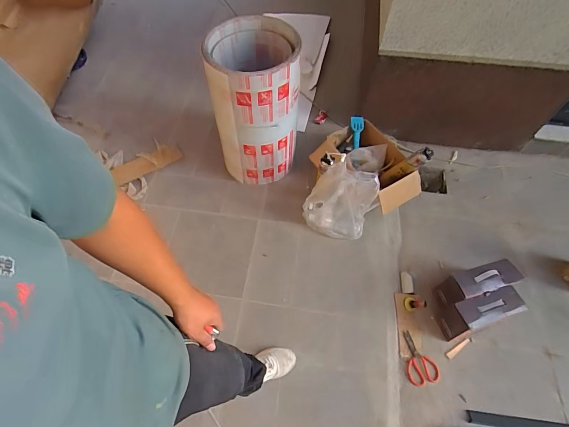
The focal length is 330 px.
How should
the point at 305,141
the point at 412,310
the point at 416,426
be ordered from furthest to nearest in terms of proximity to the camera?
the point at 305,141 > the point at 412,310 > the point at 416,426

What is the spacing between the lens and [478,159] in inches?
73.43

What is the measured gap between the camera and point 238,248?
5.098ft

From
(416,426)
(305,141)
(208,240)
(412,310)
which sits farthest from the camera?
(305,141)

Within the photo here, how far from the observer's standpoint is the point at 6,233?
0.536ft

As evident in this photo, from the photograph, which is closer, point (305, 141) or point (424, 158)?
point (424, 158)

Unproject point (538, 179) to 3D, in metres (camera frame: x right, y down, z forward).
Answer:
(1.321, -0.179, 1.804)

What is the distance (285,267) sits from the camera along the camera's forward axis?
1507 millimetres

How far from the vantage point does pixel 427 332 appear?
1.370m

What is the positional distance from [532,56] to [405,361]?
1356 millimetres

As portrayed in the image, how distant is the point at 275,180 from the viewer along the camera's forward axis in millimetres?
1714

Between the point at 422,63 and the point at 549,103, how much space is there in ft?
2.059

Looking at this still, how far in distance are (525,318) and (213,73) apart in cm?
155.5

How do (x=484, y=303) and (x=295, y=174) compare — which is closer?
(x=484, y=303)

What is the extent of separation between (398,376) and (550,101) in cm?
141.8

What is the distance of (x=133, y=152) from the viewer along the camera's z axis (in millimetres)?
1747

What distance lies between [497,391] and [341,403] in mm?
621

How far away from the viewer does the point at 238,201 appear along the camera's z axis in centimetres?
162.9

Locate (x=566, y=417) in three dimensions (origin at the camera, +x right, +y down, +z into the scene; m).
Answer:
(1.031, 0.750, 1.281)

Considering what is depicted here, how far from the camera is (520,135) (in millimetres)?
1779

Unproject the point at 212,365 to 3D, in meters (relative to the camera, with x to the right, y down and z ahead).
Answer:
(-0.129, 0.270, 0.588)

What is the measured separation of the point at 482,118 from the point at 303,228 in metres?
1.066

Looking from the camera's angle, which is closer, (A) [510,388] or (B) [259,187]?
(A) [510,388]
